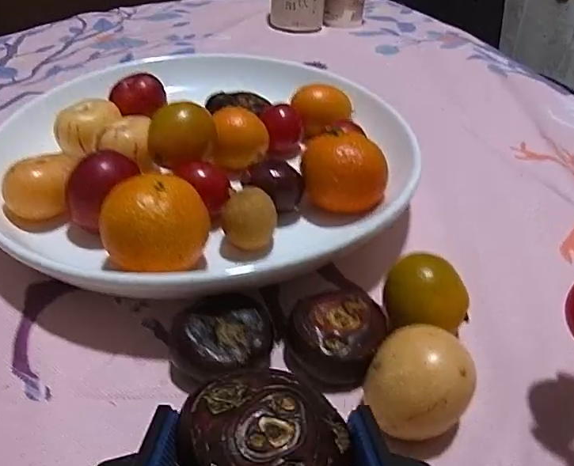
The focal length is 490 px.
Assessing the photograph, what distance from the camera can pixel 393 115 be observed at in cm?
30.0

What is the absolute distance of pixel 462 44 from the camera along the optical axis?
54.8cm

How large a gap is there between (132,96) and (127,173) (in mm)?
100

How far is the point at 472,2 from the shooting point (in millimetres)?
1542

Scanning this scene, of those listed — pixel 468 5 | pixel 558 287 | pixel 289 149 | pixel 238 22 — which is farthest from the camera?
pixel 468 5

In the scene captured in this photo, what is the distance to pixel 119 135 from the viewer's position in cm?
25.1

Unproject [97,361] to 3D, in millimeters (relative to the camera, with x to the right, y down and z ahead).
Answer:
(-77, 51, 183)

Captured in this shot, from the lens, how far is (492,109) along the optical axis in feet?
1.34

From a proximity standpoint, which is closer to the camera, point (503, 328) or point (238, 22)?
point (503, 328)

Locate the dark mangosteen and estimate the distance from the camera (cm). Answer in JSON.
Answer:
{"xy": [264, 449], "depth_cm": 9.7}

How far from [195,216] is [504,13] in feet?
6.36

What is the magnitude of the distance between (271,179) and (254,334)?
8.9 cm

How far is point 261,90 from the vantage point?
0.36 meters

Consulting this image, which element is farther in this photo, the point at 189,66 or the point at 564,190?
the point at 189,66

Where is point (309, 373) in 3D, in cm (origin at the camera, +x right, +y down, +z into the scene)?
(0.9, 5.4, 18.2)

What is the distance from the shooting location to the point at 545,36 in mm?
1517

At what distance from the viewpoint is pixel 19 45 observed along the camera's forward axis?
20.64 inches

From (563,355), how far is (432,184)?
142 mm
